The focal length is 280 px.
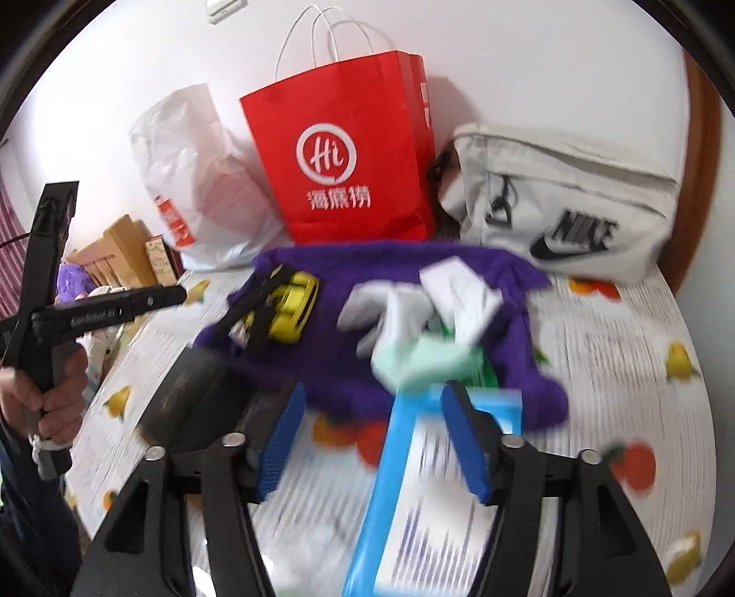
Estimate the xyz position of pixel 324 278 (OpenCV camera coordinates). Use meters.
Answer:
(-0.067, -0.046, 0.380)

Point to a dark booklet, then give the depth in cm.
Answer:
(193, 390), 21.3 cm

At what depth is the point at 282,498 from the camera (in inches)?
7.71

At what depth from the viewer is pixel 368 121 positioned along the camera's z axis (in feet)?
0.888

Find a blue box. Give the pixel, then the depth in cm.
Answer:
(427, 482), 14.2 cm

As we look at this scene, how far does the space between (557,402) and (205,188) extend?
0.499m

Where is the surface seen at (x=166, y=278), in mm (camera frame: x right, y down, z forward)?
(-692, -113, 758)

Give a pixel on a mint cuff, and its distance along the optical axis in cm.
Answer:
[420,363], 20.7 cm

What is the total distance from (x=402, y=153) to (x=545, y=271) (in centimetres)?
22.9

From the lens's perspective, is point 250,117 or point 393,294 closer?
point 393,294

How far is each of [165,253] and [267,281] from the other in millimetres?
649

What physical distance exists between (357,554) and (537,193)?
36.4cm

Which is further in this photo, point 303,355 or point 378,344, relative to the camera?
point 303,355

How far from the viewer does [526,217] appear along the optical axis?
0.916 feet

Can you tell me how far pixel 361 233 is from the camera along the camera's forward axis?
38.9cm

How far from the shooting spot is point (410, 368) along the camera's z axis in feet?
0.664

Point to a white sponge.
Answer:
(455, 280)

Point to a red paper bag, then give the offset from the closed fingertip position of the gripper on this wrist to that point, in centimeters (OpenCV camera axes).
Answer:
(349,156), offset (-3.1, -22.8, 18.0)

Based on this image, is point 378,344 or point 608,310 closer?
point 378,344

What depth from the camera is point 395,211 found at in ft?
1.142

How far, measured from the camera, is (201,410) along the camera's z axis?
8.09 inches

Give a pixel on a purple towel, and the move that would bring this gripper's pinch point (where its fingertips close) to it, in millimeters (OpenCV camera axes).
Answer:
[367,271], offset (-9, -91, 242)

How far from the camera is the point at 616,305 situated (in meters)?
0.263
